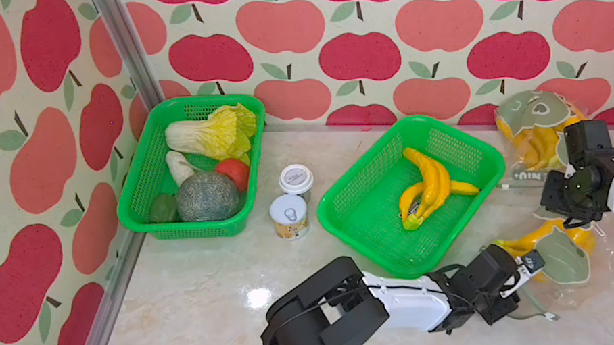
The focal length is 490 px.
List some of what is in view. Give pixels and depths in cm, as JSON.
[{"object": "empty green plastic basket", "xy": [363, 205], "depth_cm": 107.7}, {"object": "napa cabbage toy", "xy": [227, 133], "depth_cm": 108.6}, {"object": "green basket with vegetables", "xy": [195, 166], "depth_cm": 110.9}, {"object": "green pepper toy", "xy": [164, 208], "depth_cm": 101.5}, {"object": "green netted melon", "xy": [206, 196], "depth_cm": 96.0}, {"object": "pull-tab tin can", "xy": [289, 213], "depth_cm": 100.8}]
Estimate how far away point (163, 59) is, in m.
1.117
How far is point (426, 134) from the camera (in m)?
1.138
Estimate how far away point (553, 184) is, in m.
0.852
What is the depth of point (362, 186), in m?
1.068
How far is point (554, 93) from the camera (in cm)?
118.2
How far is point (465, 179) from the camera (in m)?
1.101
